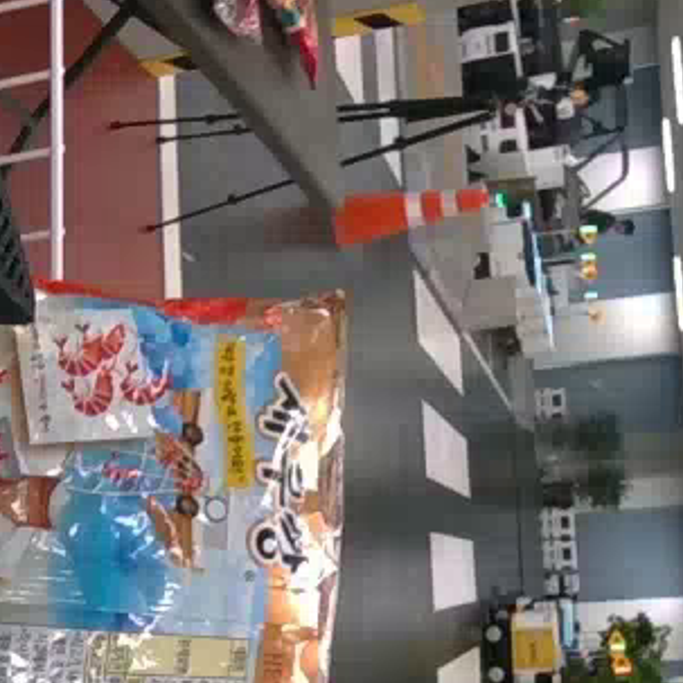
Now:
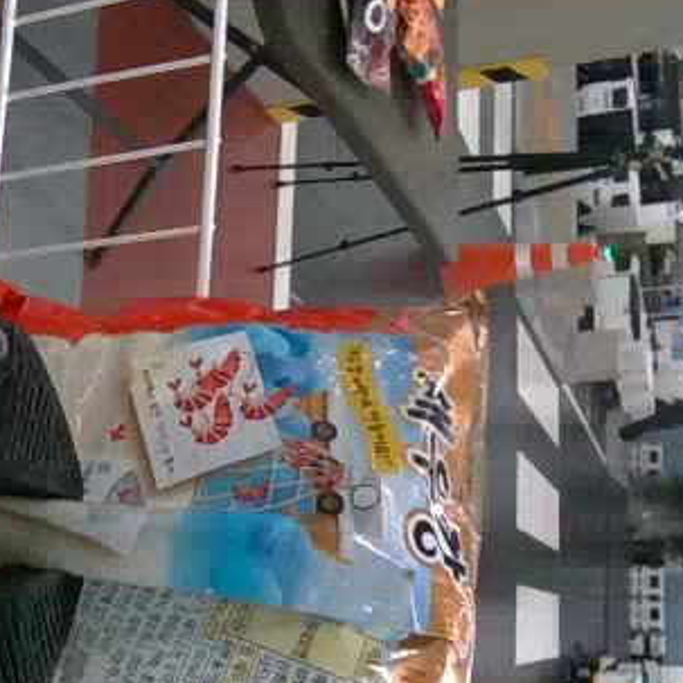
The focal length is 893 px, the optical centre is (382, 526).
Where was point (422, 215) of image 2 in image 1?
[306, 169]
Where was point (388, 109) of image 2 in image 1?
[262, 59]
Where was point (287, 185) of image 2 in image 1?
[169, 141]
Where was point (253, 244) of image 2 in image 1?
[139, 202]
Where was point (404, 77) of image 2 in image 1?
[275, 26]
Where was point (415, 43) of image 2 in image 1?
out of view
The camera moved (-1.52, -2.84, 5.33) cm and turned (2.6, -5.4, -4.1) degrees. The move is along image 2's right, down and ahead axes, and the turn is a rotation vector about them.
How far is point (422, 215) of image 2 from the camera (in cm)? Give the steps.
Match in image 1: (306, 169)
Lens distortion: small
Corrected for the turn = (306, 169) rotated by (-2.6, 5.4, 4.1) degrees = (415, 214)
Parallax in x = 415 - 422 = -7 px, too small to triangulate
Depth by eye: about 143.4 cm
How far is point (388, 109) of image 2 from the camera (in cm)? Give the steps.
Match in image 1: (262, 59)
Lens distortion: too large to triangulate
Depth by eye: about 125.0 cm
